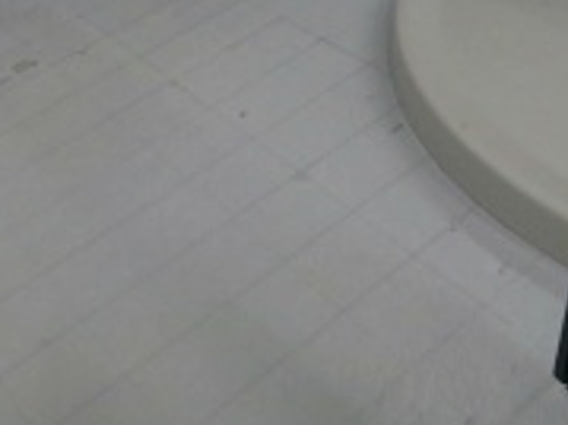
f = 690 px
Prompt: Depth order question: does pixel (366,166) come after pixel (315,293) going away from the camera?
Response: Yes

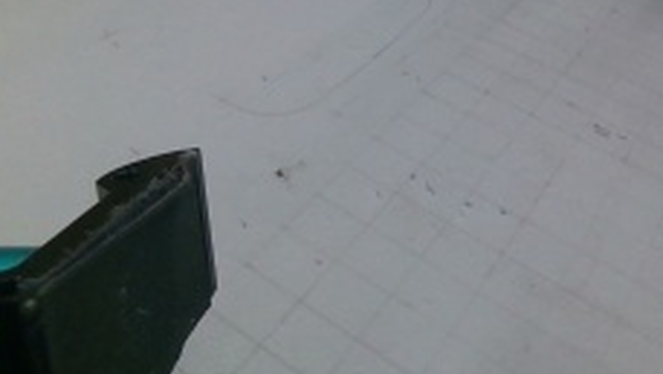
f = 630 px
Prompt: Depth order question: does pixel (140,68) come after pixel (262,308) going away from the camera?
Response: Yes

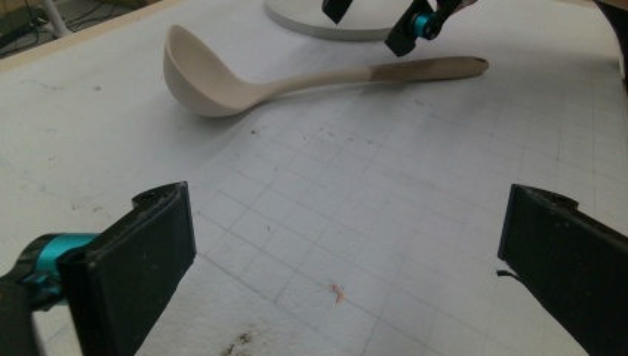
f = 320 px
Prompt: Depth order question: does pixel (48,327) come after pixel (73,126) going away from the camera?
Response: No

